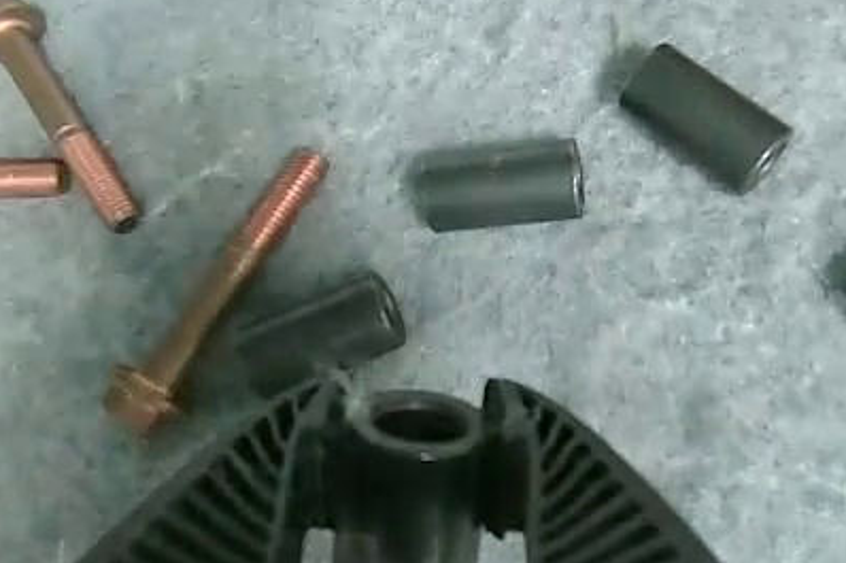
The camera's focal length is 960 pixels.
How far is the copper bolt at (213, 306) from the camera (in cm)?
21.4
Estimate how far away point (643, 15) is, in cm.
22.5
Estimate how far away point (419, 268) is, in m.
0.218
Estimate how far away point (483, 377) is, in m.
0.207
